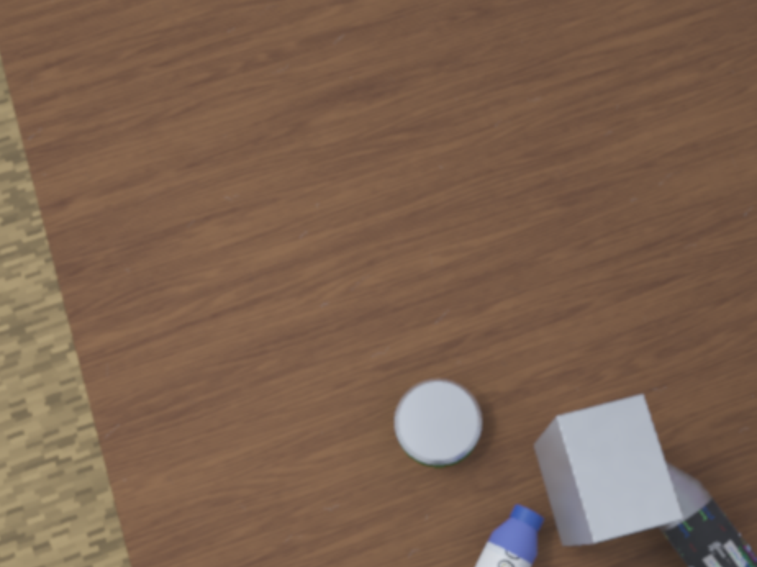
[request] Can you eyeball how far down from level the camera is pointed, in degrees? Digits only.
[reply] 70
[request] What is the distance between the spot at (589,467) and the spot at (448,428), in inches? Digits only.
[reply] 7.1
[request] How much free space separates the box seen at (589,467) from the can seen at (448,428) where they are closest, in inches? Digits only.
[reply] 2.2
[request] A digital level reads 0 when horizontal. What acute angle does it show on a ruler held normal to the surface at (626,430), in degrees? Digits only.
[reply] 90
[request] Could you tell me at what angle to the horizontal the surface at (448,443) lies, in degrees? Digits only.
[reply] 0
